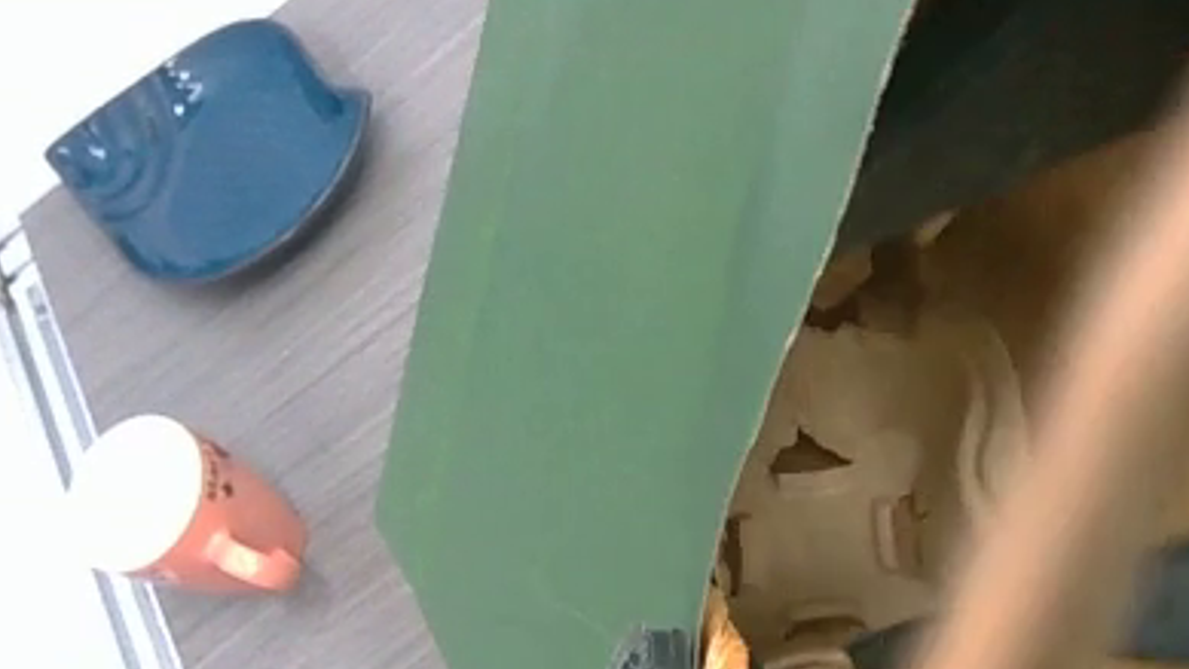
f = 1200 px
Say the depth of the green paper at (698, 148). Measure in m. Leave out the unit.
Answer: 0.155
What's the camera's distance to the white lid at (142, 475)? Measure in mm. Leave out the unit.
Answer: 504
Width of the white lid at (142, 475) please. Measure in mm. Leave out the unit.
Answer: 69
